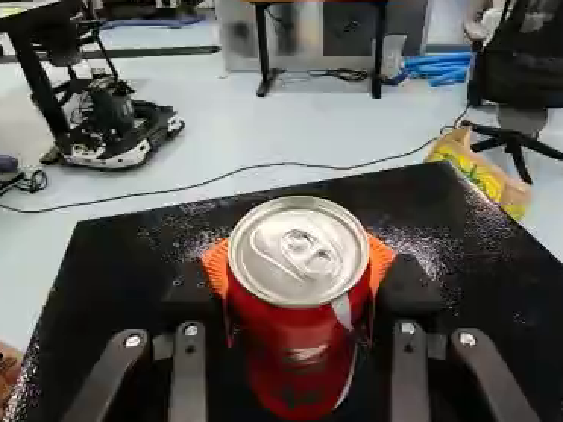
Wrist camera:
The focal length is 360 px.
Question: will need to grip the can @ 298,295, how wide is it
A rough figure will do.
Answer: 5 cm

